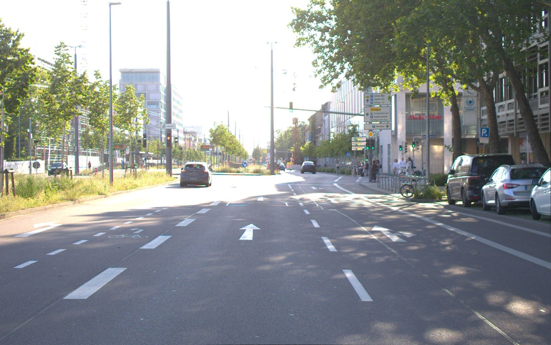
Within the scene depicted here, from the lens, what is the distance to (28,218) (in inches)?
937

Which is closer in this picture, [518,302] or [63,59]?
[518,302]

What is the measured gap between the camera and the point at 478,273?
13.6 meters

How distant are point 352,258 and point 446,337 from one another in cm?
674

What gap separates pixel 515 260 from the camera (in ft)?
50.7

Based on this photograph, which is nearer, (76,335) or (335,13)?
(76,335)

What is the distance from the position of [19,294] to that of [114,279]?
5.37ft

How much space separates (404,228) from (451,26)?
1015cm

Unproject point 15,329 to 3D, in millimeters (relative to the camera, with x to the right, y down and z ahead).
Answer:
(-2296, 1410, 8726)

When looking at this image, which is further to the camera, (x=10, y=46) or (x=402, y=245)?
(x=10, y=46)

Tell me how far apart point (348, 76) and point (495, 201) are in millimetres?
21862

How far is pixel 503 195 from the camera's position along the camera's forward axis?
30.1 metres

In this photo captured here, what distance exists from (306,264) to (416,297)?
3.41m

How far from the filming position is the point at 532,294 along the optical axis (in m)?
11.5

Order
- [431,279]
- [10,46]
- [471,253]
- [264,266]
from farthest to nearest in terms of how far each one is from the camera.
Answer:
[10,46]
[471,253]
[264,266]
[431,279]

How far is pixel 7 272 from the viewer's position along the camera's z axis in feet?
41.5

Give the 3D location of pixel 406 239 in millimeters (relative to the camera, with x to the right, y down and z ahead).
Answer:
(2608, 1364, 19280)

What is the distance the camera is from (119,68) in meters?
45.4

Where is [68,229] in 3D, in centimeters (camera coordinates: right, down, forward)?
(-420, 123, 2009)

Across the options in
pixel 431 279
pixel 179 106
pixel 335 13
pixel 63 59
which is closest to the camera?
pixel 431 279

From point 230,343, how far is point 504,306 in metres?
3.65

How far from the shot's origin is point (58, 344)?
7966mm

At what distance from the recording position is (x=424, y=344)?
817cm
